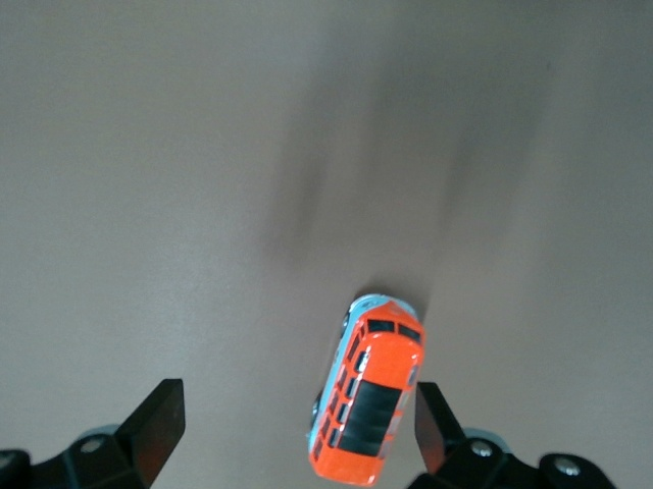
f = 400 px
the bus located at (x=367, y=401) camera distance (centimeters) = 24.6
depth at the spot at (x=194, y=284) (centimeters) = 27.8
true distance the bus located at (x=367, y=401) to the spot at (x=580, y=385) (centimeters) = 18.8
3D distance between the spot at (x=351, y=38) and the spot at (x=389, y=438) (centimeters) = 26.2
